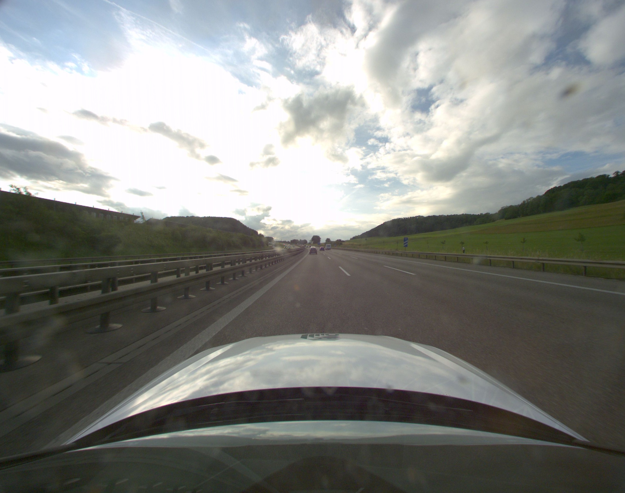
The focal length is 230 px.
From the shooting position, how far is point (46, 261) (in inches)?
757

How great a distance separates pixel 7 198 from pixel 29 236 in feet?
31.1

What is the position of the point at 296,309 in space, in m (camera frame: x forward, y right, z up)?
(5.96, -0.52, -1.61)

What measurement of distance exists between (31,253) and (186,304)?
27.6 metres

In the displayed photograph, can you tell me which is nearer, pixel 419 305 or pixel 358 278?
pixel 419 305

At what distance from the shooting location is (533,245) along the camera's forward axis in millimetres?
55060

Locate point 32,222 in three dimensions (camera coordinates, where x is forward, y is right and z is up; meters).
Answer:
(24.35, -29.61, 2.30)

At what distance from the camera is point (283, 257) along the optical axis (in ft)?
79.9

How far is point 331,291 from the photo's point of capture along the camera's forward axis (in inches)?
331

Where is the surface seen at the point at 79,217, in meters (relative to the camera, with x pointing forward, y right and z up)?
(29.44, -29.85, 3.40)

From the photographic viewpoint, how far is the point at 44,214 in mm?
25985

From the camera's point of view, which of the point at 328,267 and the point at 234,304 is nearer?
the point at 234,304

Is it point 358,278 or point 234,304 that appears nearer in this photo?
point 234,304

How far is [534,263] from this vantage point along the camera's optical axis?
48.4 feet

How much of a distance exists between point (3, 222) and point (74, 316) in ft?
107

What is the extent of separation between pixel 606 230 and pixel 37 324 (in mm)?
96168

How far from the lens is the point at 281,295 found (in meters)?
7.82

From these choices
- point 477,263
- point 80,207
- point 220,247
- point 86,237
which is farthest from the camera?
point 220,247

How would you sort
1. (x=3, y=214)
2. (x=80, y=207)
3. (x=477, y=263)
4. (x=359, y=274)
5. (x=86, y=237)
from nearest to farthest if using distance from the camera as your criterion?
(x=359, y=274), (x=477, y=263), (x=3, y=214), (x=86, y=237), (x=80, y=207)

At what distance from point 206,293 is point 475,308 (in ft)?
26.3

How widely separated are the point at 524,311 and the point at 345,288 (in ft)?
16.8

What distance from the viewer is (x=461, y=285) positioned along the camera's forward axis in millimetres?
9118

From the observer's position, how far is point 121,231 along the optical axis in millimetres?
36171
